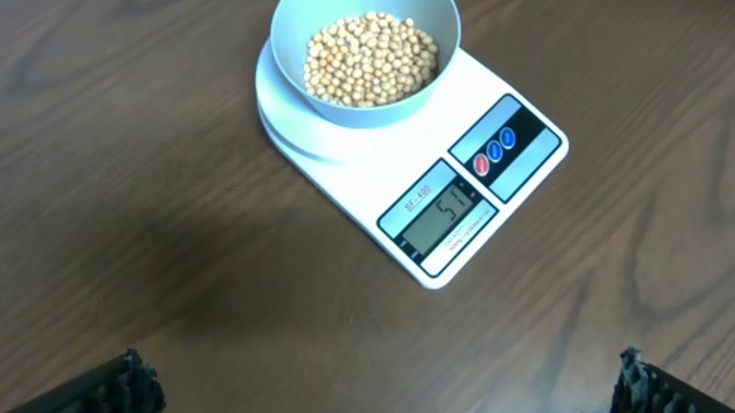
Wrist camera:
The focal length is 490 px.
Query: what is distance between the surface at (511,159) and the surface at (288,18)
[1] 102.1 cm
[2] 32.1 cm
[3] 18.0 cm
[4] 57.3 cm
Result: 3
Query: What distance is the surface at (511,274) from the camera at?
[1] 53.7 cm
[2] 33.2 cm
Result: 2
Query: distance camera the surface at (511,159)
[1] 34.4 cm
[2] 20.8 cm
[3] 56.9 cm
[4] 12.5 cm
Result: 1
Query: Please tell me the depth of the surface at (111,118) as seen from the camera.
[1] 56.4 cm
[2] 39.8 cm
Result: 2
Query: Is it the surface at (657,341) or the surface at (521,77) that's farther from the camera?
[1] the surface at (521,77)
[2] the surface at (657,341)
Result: 1
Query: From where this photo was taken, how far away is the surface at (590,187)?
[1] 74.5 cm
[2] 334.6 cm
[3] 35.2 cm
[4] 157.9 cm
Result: 3
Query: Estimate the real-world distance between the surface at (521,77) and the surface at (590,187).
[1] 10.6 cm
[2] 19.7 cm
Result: 1
